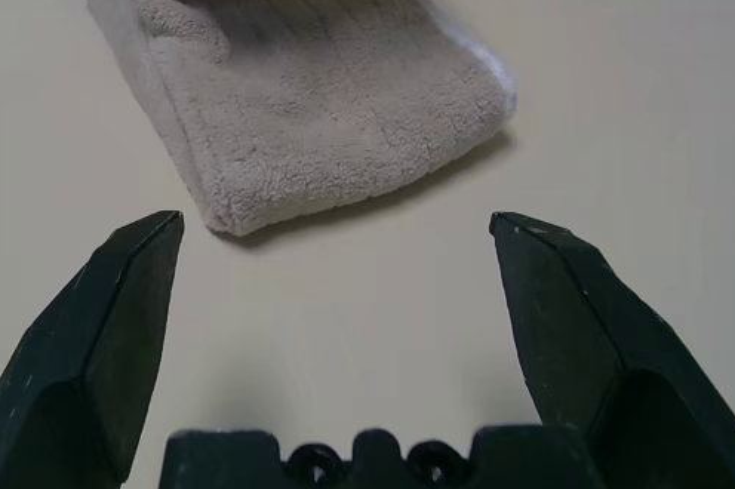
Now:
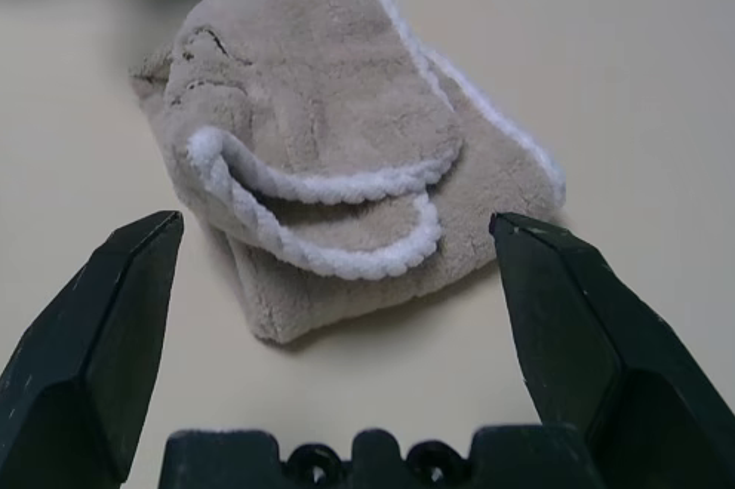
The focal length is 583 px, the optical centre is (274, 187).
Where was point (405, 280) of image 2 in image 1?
[362, 177]
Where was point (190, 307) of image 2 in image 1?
[143, 201]
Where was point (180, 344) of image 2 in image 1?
hidden
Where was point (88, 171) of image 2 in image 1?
[33, 68]
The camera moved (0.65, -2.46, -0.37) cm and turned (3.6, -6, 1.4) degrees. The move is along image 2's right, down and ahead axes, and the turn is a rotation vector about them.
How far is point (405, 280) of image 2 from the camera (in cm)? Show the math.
In image 1: (362, 177)
Lens distortion: small
With the camera's turn undone = (362, 177) rotated by (-3.6, 6, -1.4) degrees = (426, 211)
Parallax in y = 211 - 280 = -69 px
Pixels from centre = 211 - 187 = 24 px
Depth = (focal length * move down - pixels from centre * move ahead) / parallax = (583 * (-2.46) - 24 * (-0.37)) / (-69) = (-1434.18 - (-8.88)) / (-69) = -1425.3 / (-69) = 20.7 cm
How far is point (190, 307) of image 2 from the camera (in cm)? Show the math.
In image 1: (143, 201)
Lens distortion: small
With the camera's turn undone = (143, 201) rotated by (-3.6, 6, -1.4) degrees = (206, 240)
Parallax in y = 240 - 307 = -67 px
Pixels from centre = 240 - 187 = 53 px
Depth = (focal length * move down - pixels from centre * move ahead) / parallax = (583 * (-2.46) - 53 * (-0.37)) / (-67) = (-1434.18 - (-19.61)) / (-67) = -1414.57 / (-67) = 21.1 cm
